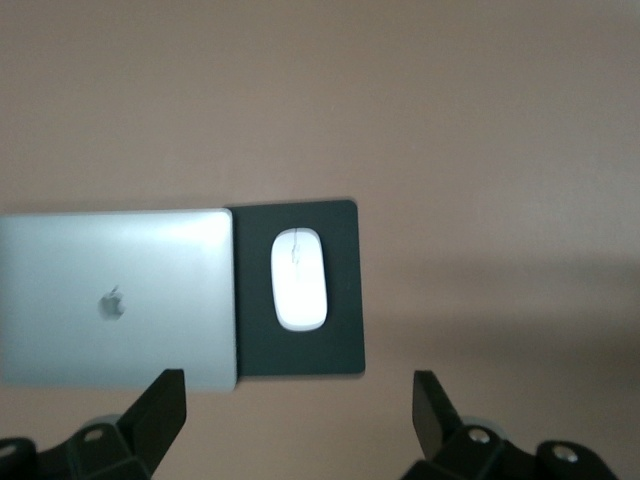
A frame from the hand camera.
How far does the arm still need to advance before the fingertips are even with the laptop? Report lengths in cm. about 29.9 cm
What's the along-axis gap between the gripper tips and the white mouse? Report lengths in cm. about 28.6 cm
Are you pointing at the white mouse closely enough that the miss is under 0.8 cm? no
